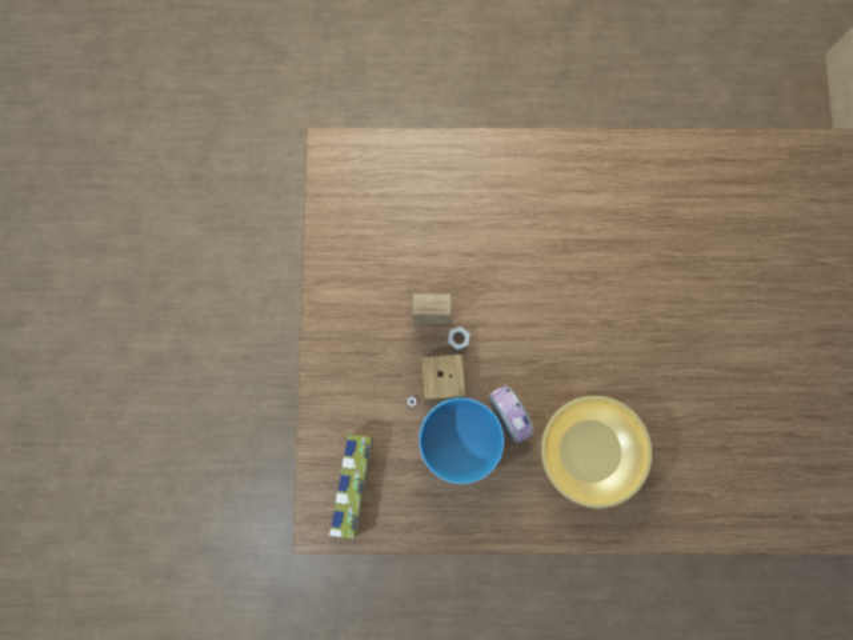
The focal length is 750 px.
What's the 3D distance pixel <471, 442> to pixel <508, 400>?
Approximately 10.8 centimetres.
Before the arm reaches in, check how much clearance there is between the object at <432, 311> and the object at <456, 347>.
Approximately 1.2 centimetres.
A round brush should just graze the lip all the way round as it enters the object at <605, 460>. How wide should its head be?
Approximately 15.6 centimetres.
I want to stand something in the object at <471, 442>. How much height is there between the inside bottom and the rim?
Approximately 6.6 centimetres.
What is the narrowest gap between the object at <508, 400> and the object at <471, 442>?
Approximately 0.7 centimetres.
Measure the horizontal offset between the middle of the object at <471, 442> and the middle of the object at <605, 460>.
Approximately 20.4 centimetres.
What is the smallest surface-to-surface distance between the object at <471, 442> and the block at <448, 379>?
Approximately 0.7 centimetres.
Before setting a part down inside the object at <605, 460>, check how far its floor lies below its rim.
Approximately 4.0 centimetres.
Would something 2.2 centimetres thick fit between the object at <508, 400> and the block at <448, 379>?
Yes.
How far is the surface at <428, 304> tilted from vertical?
Approximately 90 degrees.
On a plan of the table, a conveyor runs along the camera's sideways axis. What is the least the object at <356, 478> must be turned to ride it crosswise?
Approximately 9 degrees.
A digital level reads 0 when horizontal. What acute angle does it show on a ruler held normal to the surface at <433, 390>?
Approximately 90 degrees.
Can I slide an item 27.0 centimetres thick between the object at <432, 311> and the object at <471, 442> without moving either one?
No.
